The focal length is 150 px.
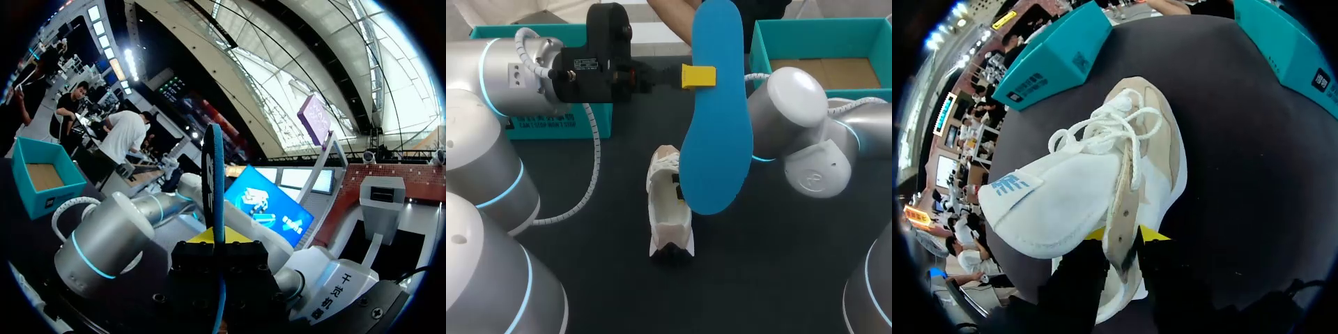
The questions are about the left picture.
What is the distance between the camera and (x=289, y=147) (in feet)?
17.229

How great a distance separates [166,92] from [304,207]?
616.7cm

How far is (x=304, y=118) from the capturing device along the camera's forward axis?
1.707m

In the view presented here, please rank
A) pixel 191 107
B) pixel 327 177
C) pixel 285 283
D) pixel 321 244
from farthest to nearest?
pixel 191 107, pixel 327 177, pixel 321 244, pixel 285 283

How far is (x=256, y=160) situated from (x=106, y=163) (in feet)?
20.219

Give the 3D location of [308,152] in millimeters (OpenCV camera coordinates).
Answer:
(3067, -645, 4506)

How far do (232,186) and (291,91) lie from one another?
393.9 centimetres

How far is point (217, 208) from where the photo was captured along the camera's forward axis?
0.088 meters

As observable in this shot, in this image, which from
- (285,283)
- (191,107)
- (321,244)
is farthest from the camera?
(191,107)

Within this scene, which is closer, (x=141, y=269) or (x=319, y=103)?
(x=141, y=269)

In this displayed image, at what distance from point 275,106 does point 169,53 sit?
14.984 ft

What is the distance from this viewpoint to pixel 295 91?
140.47 inches

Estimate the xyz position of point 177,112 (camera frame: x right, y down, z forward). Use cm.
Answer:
(-184.8, -239.7, 564.4)

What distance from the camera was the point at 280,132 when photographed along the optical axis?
509.8 centimetres

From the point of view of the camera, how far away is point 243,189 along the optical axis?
61.84 inches

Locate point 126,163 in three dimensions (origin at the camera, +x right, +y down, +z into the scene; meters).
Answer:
(-1.601, -0.110, 2.114)

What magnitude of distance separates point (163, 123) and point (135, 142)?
4745 mm

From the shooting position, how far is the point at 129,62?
3687 mm

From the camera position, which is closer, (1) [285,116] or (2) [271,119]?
(1) [285,116]

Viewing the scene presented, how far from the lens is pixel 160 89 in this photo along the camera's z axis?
5.090 meters

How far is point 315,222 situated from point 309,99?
199.4 centimetres

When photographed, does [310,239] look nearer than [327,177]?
Yes

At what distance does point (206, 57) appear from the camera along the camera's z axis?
13.305ft
